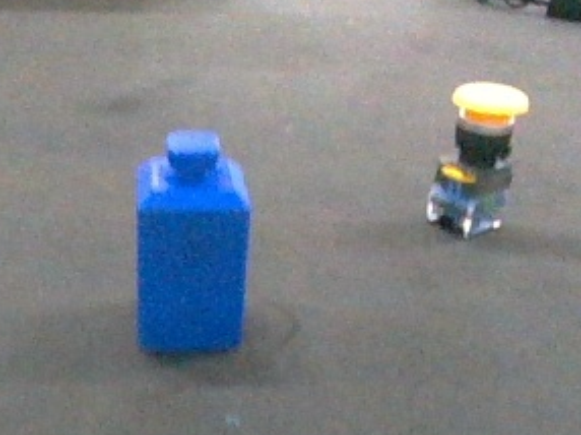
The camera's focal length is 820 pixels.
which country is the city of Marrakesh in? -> Marrakesh is in Morocco.
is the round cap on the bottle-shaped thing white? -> No, its cap is blue, like the rest of it.
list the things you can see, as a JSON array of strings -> ["blue bottle-shaped object", "push-button switch", "grey surface", "dark object at the top right edge"]
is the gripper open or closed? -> Can't tell, gripper not in view.
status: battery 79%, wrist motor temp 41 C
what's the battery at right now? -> The battery is at 79%.
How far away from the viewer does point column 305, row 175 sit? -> approx. 566 mm
